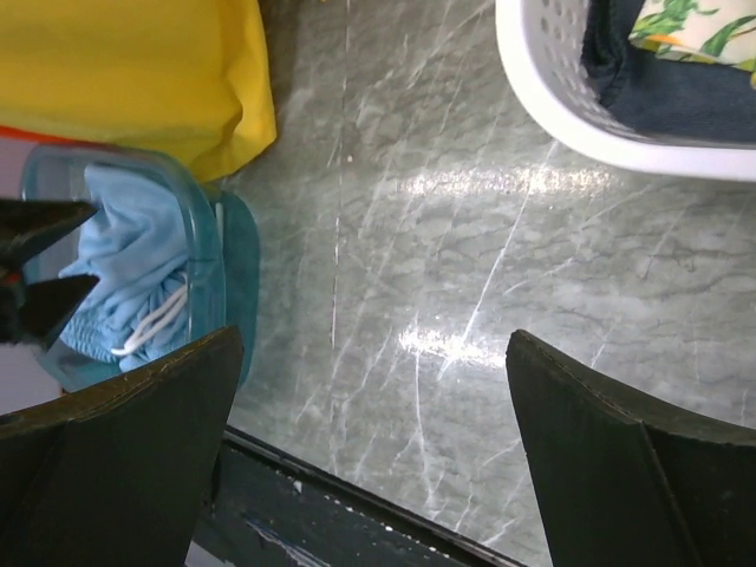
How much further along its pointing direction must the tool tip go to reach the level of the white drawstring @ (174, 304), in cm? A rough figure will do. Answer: About 18 centimetres.
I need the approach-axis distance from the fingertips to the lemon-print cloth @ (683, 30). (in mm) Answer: About 127 millimetres.
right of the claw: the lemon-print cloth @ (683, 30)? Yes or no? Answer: Yes.
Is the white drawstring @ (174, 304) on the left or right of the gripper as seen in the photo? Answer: Left.
